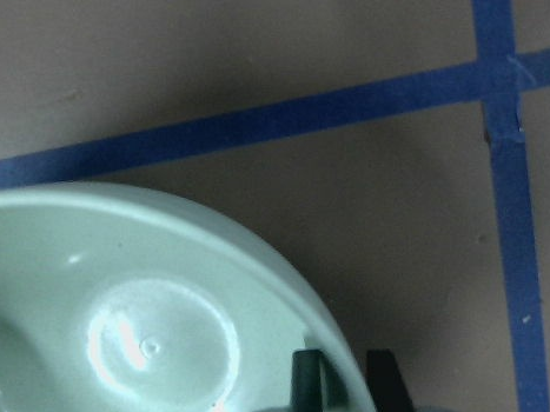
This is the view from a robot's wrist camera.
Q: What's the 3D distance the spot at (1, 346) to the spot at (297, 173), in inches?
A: Roughly 4 inches in a straight line.
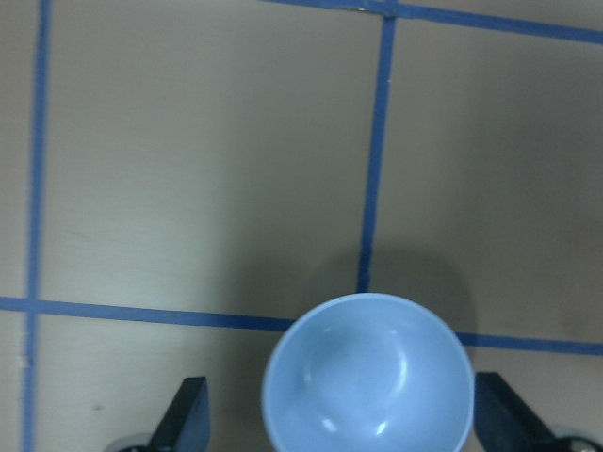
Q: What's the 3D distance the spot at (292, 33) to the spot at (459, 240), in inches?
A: Roughly 8 inches in a straight line.
